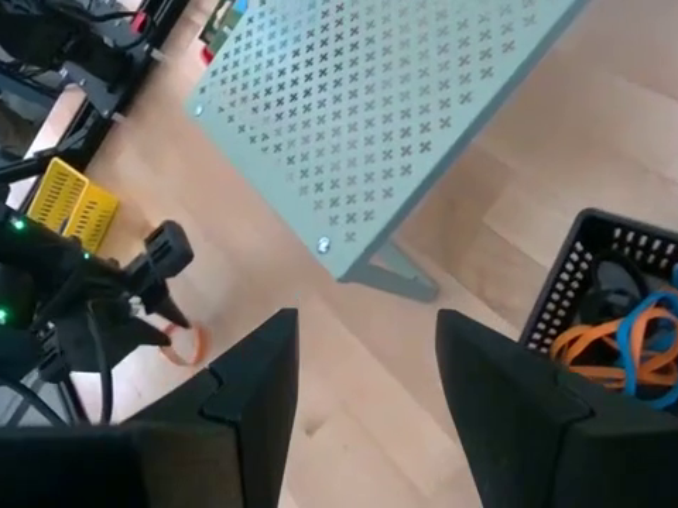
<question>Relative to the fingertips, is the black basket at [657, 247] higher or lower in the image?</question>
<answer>higher</answer>
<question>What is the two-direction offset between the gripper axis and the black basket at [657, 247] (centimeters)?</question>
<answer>18.0 cm right; 3.6 cm down</answer>
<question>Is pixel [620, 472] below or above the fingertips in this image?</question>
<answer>below</answer>
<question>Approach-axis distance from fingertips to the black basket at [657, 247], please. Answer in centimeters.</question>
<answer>15.4 cm</answer>
